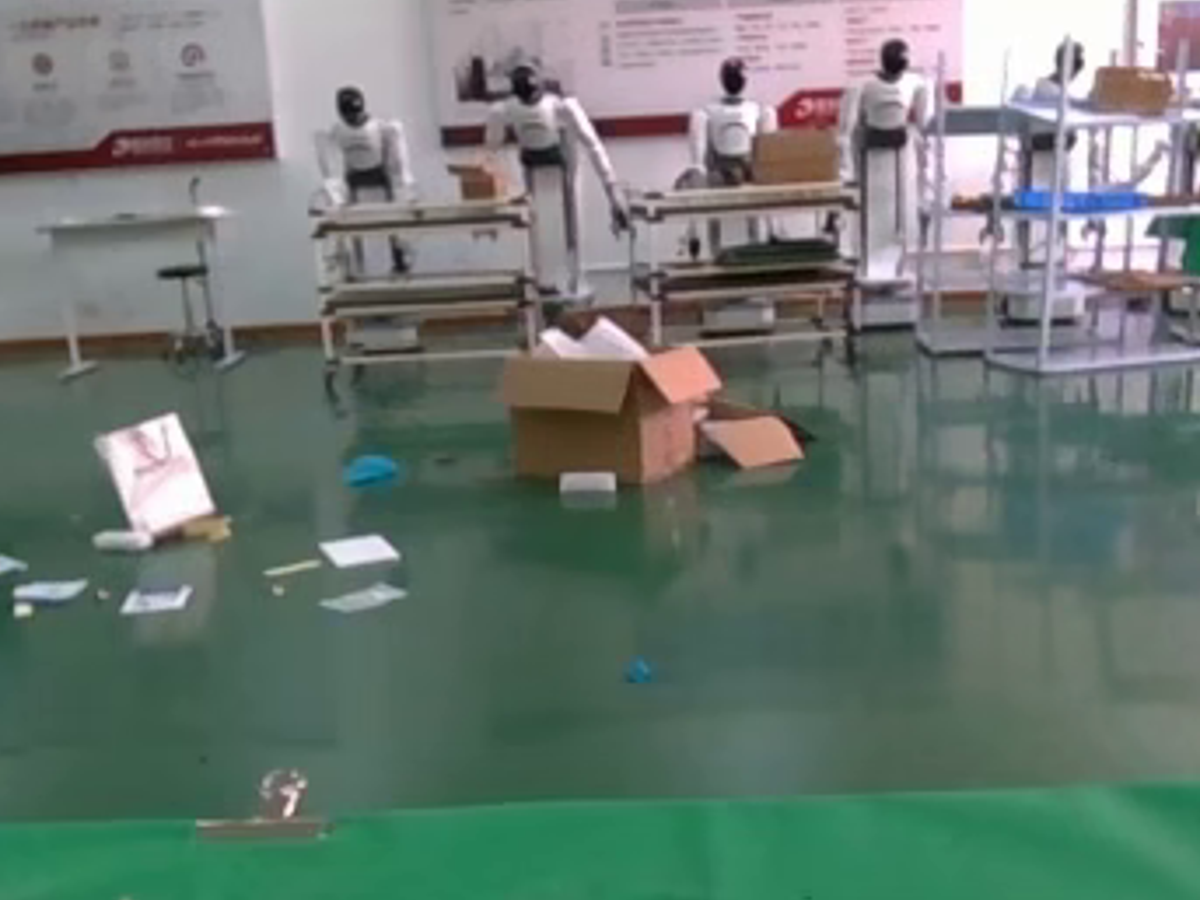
> Can you estimate how long the box at <589, 414> is? Measure in meters. Round it.
0.6
> How far back from the lens is the box at <589, 414>? Measure in meters. Round it.
4.3
> How much is the width of the box at <589, 414>? Measure in meters. Round it.
0.3
